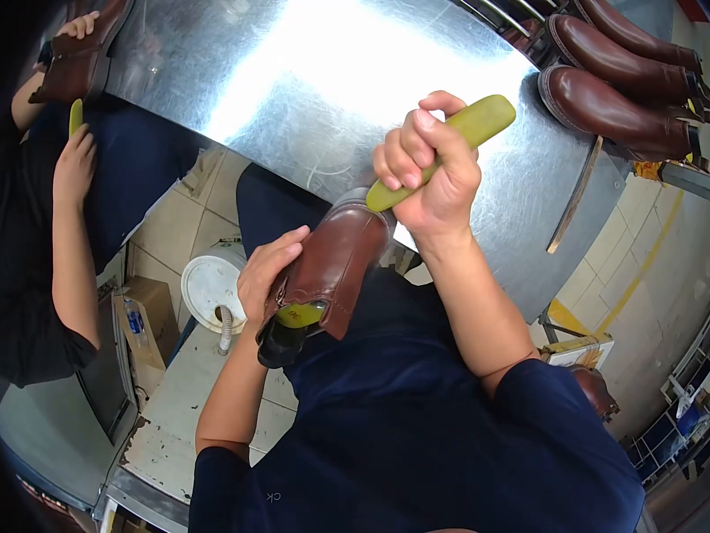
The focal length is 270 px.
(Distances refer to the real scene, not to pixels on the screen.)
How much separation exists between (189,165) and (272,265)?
0.38m

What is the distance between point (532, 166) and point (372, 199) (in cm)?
21.5

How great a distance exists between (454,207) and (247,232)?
353mm

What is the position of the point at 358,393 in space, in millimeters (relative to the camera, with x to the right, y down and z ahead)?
(2, 154, 307)

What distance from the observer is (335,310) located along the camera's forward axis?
0.18 meters

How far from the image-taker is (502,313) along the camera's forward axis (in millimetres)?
267

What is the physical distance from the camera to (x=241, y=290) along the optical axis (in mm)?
273

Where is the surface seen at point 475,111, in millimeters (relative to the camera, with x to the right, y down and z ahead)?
(93, -126, 178)

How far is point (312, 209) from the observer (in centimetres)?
41.8

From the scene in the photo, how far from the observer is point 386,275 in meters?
0.47

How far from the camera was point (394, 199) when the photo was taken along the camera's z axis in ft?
0.79

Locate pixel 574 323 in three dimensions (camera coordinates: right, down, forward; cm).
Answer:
(136.1, 35.3, 126.1)

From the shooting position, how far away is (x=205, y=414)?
0.31m

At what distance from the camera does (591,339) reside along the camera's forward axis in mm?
536

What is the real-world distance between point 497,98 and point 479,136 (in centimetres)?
3.8

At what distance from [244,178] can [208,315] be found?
0.66m

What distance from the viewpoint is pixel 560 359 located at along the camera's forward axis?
515 mm

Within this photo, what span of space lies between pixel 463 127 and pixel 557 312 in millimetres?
1606
